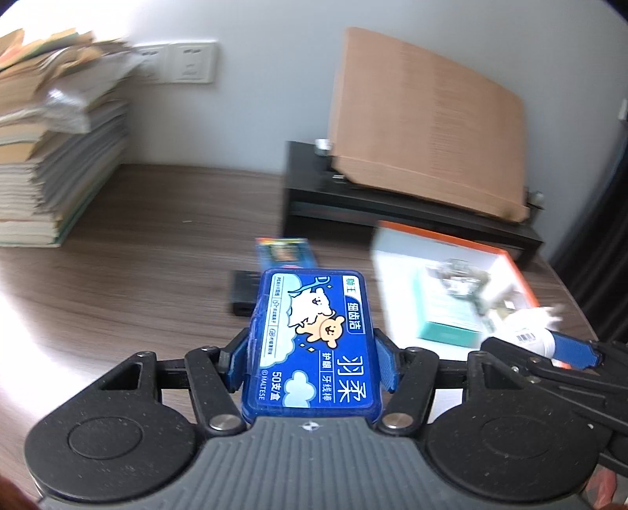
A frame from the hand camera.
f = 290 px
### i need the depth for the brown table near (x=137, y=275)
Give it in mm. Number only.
295

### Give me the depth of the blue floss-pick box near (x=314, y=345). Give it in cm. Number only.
12.3

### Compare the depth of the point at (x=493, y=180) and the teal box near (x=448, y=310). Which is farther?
point at (x=493, y=180)

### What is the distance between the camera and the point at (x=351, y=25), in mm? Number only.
370

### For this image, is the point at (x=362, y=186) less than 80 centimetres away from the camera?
Yes.

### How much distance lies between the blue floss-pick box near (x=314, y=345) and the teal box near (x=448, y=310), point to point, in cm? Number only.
23.5

